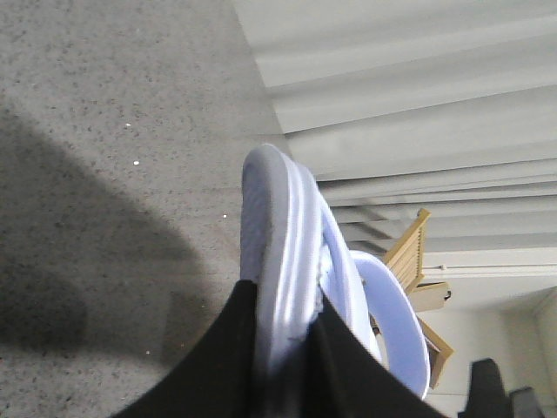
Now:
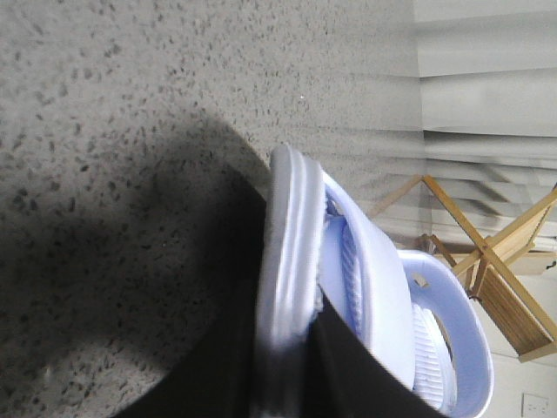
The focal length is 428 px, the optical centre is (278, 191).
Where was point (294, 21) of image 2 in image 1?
[111, 67]
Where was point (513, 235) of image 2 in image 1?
[392, 263]
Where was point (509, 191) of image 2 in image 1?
[389, 227]
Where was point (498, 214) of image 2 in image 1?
[387, 252]
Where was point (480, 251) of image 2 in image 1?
hidden
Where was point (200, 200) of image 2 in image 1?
[18, 184]
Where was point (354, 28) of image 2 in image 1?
[186, 81]
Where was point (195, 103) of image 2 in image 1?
[7, 110]
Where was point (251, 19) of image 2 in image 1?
[62, 60]
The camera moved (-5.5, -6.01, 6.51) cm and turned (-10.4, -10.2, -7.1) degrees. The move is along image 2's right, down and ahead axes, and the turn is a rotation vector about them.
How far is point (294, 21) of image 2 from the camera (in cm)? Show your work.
In image 1: (111, 67)
Lens distortion: small
With the camera's turn undone = (111, 67) rotated by (10.4, 10.2, 7.1) degrees = (206, -30)
Shift in x = 206 - 294 = -88 px
Pixels from centre = 206 - 278 = -72 px
Depth = (focal length × move right - pixels from centre × move ahead) / shift = (428 × (-5.5) - (-72) × 6.51) / (-88) = (-2354 - (-468.72)) / (-88) = -1885.28 / (-88) = 21.4 cm
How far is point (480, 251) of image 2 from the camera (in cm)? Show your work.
In image 1: hidden, so can't triangulate
Depth ≈ 86.7 cm
